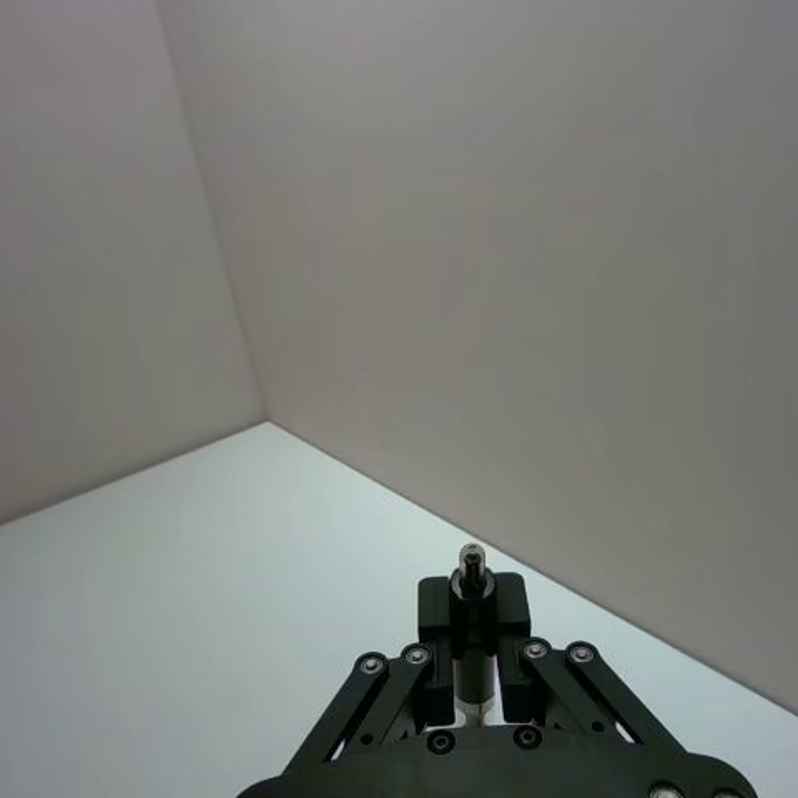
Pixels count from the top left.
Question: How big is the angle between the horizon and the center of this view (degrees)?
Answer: 25

